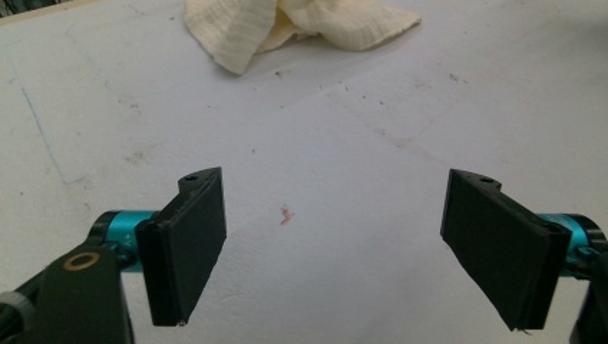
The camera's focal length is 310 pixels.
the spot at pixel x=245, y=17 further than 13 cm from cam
yes

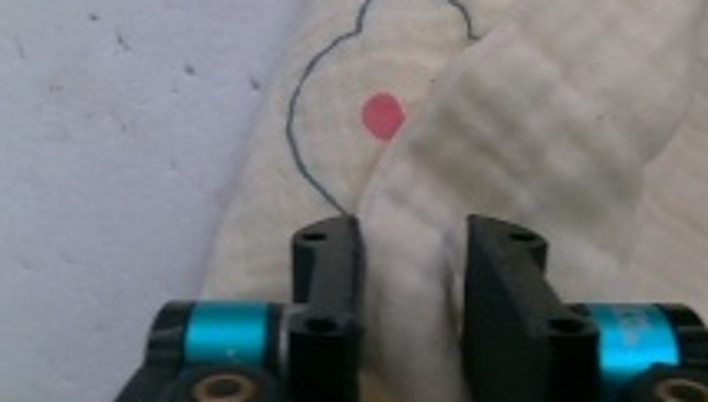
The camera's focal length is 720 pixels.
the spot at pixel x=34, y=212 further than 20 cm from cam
no

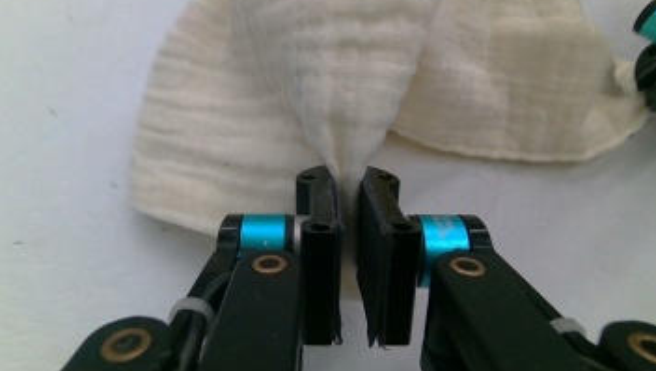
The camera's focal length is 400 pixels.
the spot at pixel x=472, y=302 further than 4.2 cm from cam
yes

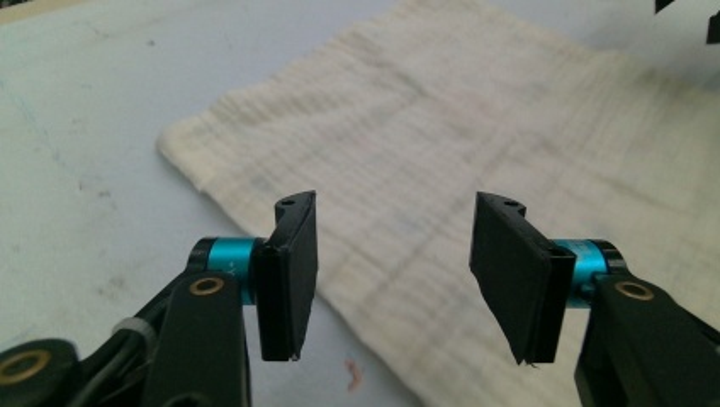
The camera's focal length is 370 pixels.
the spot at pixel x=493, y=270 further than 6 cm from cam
yes

